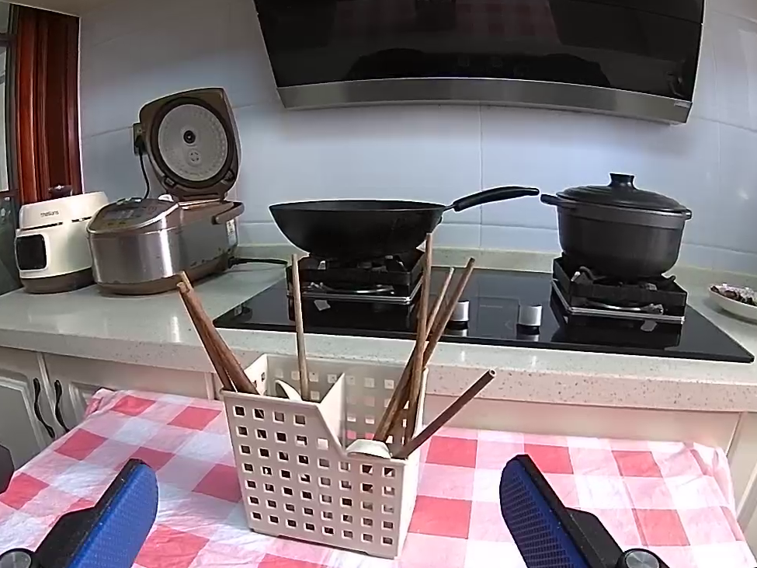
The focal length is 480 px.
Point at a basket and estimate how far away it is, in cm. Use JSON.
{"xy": [302, 485], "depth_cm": 37.4}
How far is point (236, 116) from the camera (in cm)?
111.3
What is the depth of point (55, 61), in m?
1.147
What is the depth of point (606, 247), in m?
0.637
